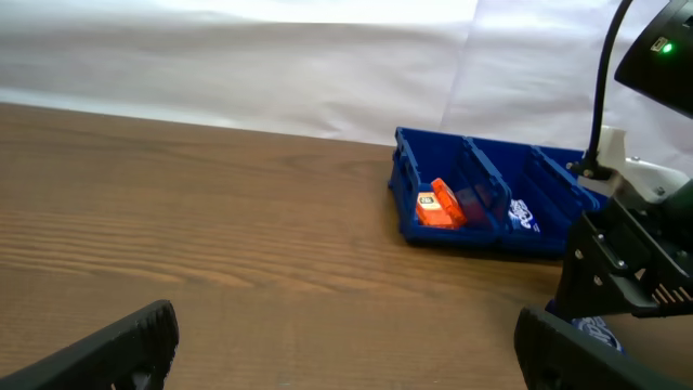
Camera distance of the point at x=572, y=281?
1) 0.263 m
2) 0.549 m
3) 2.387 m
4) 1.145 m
1

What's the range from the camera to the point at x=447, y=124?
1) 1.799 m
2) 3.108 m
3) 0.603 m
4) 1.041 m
3

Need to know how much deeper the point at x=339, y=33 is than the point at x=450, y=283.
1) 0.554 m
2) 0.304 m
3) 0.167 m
3

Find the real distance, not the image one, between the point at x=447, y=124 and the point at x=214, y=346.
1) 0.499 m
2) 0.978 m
1

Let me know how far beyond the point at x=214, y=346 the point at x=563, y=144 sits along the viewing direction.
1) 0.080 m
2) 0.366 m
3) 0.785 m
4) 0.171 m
2

